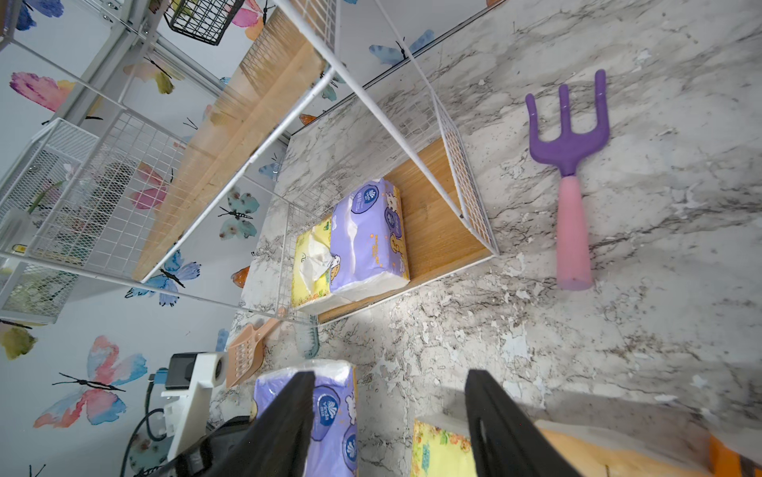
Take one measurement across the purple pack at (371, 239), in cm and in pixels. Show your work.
Actual size ≈ 10.4 cm
Endpoints: (330, 244), (404, 236)
Size in pixels = √((404 − 330)² + (244 − 236)²) = 74 px
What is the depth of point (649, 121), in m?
0.251
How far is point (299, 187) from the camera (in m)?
0.659
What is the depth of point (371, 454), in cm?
31.1
